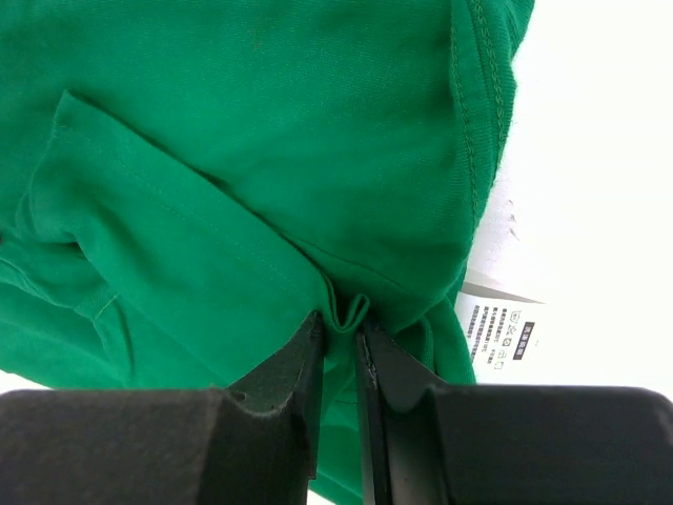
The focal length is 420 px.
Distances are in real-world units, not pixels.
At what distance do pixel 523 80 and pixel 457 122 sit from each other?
23mm

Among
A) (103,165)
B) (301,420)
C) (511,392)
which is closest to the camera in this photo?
(511,392)

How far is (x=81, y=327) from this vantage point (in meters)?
0.228

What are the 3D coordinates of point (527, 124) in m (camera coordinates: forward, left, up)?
(0.126, -0.057, 0.040)

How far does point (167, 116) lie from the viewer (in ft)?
0.524

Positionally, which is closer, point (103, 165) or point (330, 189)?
point (330, 189)

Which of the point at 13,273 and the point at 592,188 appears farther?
the point at 13,273

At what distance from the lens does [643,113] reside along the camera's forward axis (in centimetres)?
11.4

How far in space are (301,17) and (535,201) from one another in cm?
9.5

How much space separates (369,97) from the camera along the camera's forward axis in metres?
0.130

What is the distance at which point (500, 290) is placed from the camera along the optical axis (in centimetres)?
15.1

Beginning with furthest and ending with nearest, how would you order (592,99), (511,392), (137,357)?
1. (137,357)
2. (592,99)
3. (511,392)

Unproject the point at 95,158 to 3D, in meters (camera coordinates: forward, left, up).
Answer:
(0.174, 0.105, 0.041)

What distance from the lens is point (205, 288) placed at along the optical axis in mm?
178

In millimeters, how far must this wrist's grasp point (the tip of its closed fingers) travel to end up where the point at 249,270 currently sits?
44

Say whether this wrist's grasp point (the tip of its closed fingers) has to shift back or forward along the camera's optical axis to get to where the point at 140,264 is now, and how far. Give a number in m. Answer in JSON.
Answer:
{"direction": "forward", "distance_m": 0.033}

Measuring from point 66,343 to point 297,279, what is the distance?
0.553ft

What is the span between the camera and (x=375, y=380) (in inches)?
3.31

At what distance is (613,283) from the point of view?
0.133 m

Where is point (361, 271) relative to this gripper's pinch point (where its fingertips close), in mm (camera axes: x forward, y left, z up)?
(2, -9, 17)

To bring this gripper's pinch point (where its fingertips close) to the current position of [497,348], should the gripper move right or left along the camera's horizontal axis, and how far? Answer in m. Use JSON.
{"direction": "right", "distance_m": 0.062}

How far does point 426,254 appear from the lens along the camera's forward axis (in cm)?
14.0

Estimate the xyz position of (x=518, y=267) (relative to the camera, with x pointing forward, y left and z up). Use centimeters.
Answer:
(14.6, -6.3, -0.4)

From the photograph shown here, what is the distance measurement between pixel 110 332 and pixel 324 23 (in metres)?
0.177

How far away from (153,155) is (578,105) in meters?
0.152

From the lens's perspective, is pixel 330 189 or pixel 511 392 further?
pixel 330 189

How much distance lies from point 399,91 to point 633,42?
0.063m
